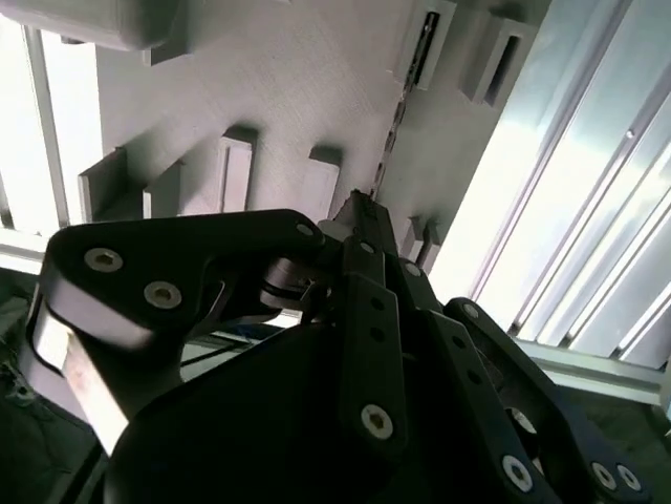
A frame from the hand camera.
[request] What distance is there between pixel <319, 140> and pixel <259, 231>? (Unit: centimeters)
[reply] ~12.9 centimeters
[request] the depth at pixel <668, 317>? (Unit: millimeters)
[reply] ~275 millimeters
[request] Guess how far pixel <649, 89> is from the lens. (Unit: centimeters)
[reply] ~20.4 centimeters
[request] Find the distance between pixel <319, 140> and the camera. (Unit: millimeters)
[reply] ~223 millimeters
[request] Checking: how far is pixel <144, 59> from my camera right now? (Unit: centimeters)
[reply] ~17.1 centimeters
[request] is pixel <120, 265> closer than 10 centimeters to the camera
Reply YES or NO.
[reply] YES
